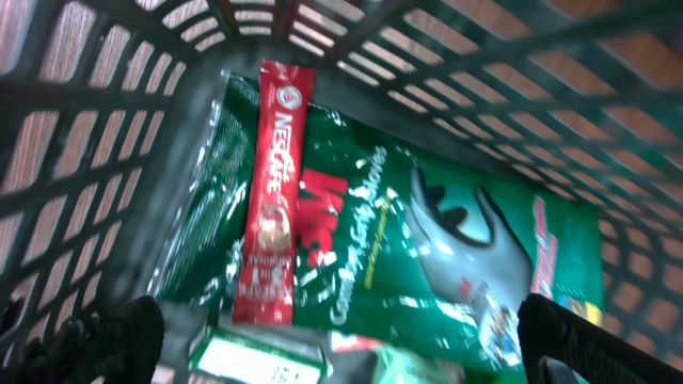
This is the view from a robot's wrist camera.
> Please estimate how far the surface at (x=163, y=169) lies from the surface at (x=470, y=252).
A) 0.42 meters
B) 0.20 meters
B
> The surface at (x=622, y=45) and the surface at (x=163, y=169): which of them is farther from the lens?
A) the surface at (x=163, y=169)
B) the surface at (x=622, y=45)
A
> What's the camera's distance to the surface at (x=34, y=72)?
A) 0.05 meters
B) 0.09 meters
C) 0.27 meters
D) 0.16 meters
B
> how far is it the surface at (x=358, y=196) to the surface at (x=156, y=273)
A) 0.20 meters
B) 0.15 meters
C) 0.10 meters
D) 0.29 meters
B
